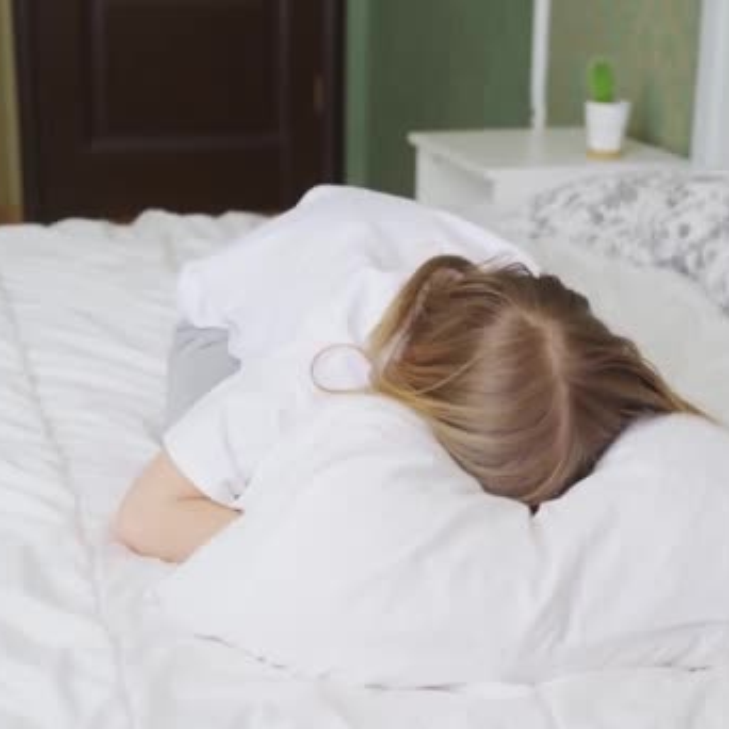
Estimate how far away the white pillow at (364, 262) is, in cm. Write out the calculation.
Edge pixels: (177, 300), (538, 267)
Real size ≈ 37.8 cm
Size in the image = √((538 − 177)² + (300 − 267)²) = 363 px
Focal length ≈ 1470 px
Depth = focal length × real size ÷ size in the image = 1470 × 37.8 ÷ 363 = 153.1 cm
